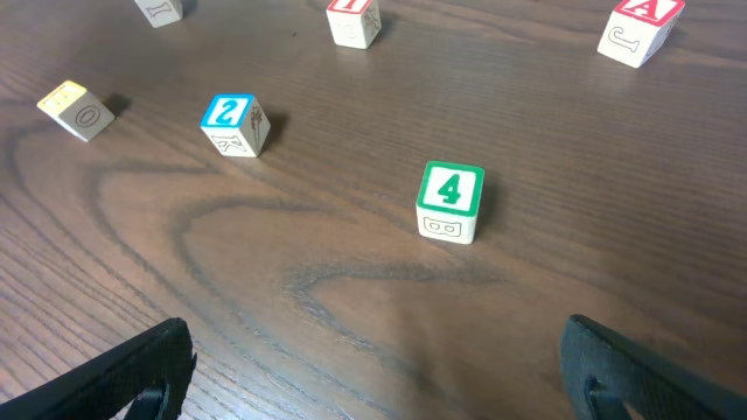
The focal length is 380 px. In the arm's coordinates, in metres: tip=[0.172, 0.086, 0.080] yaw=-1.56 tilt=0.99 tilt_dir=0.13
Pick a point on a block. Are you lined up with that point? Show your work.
Block: pixel (449, 194)
Where the gripper would land, going straight down: (405, 390)
Gap right in the image ≈ 0.028 m
Gap up in the image ≈ 0.085 m
Image right, in the arm's axes = (cos(yaw), sin(yaw)) = (cos(-1.56), sin(-1.56)) = (0.011, -1.000)
Image up, in the arm's axes = (-sin(yaw), cos(yaw)) = (1.000, 0.011)
Move = gap right × image right + gap up × image up = 0.028 × (0.011, -1.000) + 0.085 × (1.000, 0.011) = (0.085, -0.027) m
Target = tip + move = (0.172, 0.086) + (0.085, -0.027) = (0.257, 0.059) m
Length of the move = √(0.085² + (-0.027)²) = 0.089 m
Lined up (within 0.02 m)? 0.089 ≥ 0.02, so no
